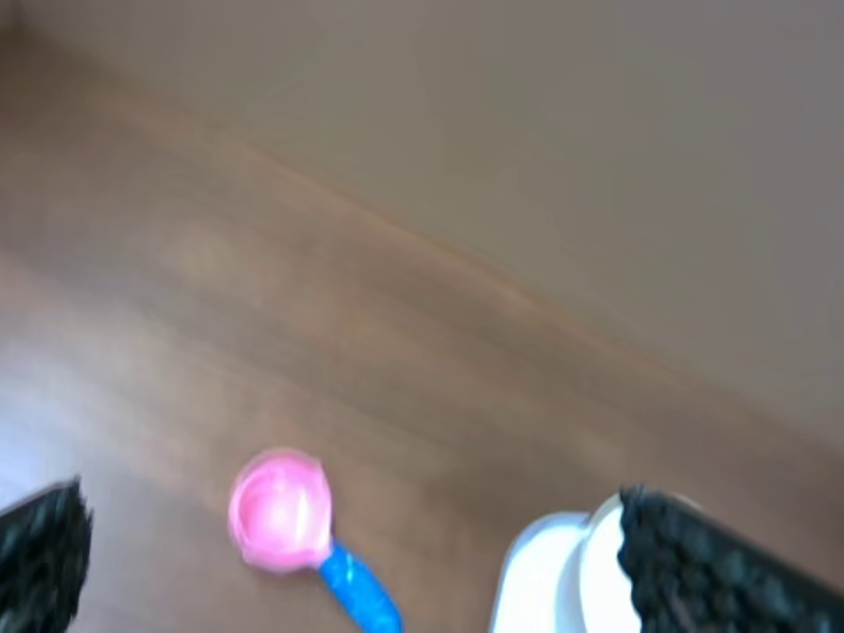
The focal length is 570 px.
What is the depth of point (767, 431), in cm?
67.1
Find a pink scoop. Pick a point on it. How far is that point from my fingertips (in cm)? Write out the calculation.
Where the fingertips would meet: pixel (359, 519), depth ≈ 9.5 cm
Pink scoop: pixel (280, 510), depth ≈ 43.4 cm
Ahead = object depth - fingertip depth = 43.4 - 9.5 = 33.9 cm
Right of the fingertips ≈ -6.4 cm
Down from the fingertips ≈ 11.4 cm
Total distance = sqrt(ahead^2 + right^2 + down^2) = sqrt(33.9^2 + (-6.4)^2 + 11.4^2) = 36.3 cm
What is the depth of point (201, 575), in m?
0.40
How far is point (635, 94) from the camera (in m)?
0.47
